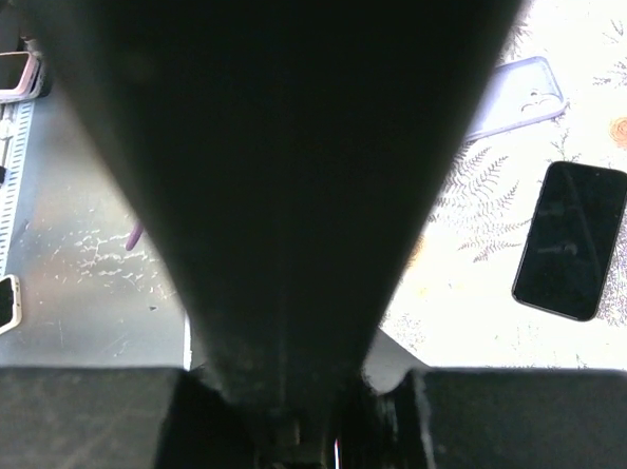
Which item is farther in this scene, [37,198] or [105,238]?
[37,198]

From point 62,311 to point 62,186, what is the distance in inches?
7.94

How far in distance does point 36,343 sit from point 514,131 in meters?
0.67

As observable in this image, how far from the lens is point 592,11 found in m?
0.44

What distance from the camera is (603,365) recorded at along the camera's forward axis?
35.0cm

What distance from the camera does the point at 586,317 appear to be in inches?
14.14

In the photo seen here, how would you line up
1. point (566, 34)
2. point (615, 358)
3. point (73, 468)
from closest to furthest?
point (73, 468)
point (615, 358)
point (566, 34)

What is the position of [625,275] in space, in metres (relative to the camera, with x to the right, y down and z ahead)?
(0.280, 0.037, 0.363)

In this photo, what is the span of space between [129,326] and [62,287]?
0.460 ft

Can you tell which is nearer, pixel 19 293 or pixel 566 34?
pixel 566 34

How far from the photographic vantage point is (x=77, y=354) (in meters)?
0.54

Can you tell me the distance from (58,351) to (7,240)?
0.741 ft

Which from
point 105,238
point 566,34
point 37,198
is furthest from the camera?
point 37,198

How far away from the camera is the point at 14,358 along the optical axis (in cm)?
57.7

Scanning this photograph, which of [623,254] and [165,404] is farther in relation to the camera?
[623,254]

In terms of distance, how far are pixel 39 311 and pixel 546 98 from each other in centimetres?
70.1

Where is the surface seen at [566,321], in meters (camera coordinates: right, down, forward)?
(0.230, 0.080, 0.368)

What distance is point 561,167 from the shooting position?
0.40 meters

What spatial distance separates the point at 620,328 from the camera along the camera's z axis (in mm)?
353

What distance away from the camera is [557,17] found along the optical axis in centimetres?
45.4

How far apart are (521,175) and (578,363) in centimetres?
18.6

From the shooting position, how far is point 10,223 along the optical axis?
0.66m

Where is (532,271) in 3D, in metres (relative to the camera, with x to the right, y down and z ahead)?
(0.207, 0.035, 0.384)
